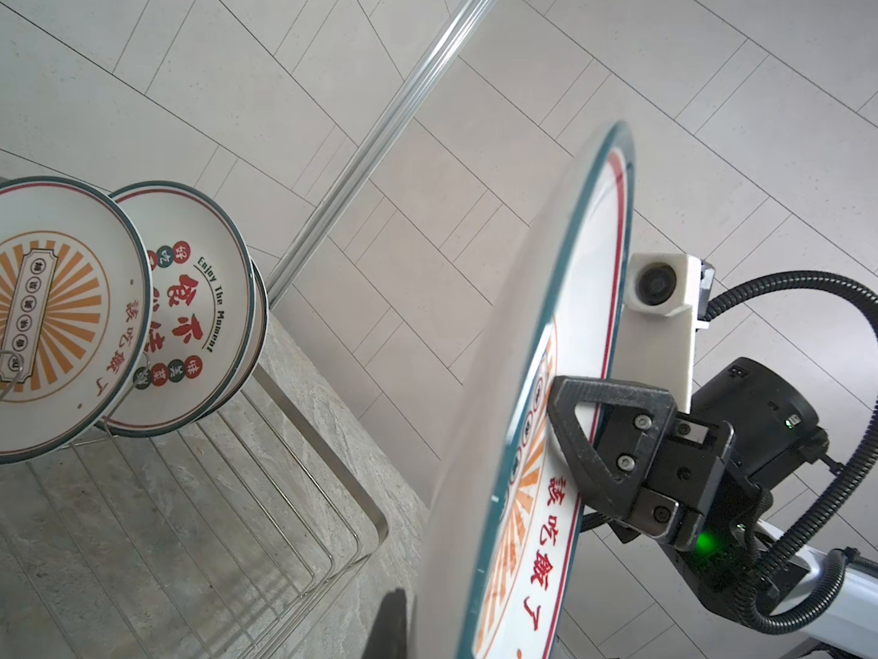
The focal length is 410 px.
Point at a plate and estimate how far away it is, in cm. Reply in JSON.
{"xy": [59, 271], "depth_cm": 28.8}
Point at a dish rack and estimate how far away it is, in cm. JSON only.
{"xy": [113, 578], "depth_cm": 29.3}
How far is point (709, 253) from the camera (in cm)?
62.3
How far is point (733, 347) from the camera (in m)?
0.614
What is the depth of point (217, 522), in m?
0.387
